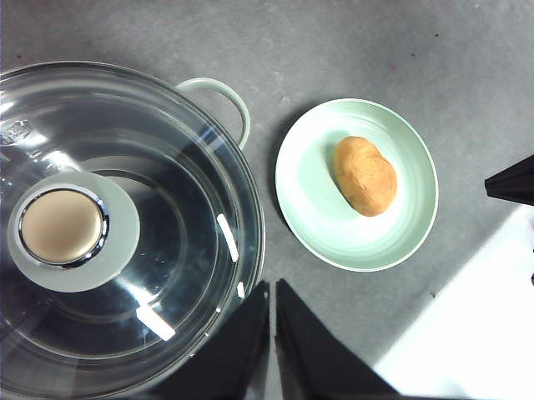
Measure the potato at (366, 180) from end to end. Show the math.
Real size: about 9.1 cm
Opposite edges: (337, 145), (389, 206)
Apparent size = sqrt((389 - 337)^2 + (206 - 145)^2) = 80 px
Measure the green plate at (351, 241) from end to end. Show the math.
Real size: about 20.3 cm
Opposite edges: (356, 99), (356, 270)
Apparent size = 270 - 99 = 171 px
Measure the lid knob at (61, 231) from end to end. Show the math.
Real size: about 3.9 cm
Opposite edges: (61, 189), (61, 263)
Apparent size = 263 - 189 = 74 px
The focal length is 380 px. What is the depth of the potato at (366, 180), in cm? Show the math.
Depth = focal length * real size / apparent size = 380 * 9.1 / 80 = 43.2 cm
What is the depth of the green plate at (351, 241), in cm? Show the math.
Depth = focal length * real size / apparent size = 380 * 20.3 / 171 = 45.1 cm
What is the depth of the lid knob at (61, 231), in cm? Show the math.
Depth = focal length * real size / apparent size = 380 * 3.9 / 74 = 20.0 cm
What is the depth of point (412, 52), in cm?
51.8
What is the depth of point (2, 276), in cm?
31.7
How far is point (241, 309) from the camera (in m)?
0.10
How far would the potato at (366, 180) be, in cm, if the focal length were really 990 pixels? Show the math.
Depth = focal length * real size / apparent size = 990 * 9.1 / 80 = 112.6 cm
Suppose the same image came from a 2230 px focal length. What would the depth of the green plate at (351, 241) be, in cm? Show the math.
Depth = focal length * real size / apparent size = 2230 * 20.3 / 171 = 264.7 cm
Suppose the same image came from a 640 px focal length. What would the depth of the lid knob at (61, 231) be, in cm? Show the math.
Depth = focal length * real size / apparent size = 640 * 3.9 / 74 = 33.7 cm
